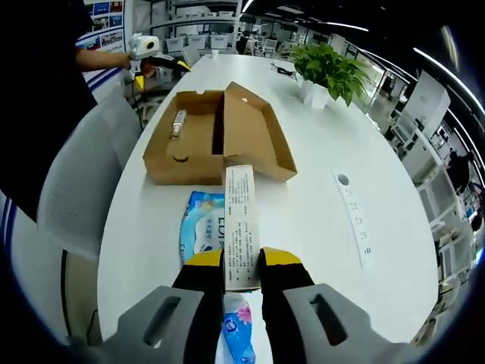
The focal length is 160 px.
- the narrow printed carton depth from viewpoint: 0.122 m
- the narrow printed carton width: 0.025 m
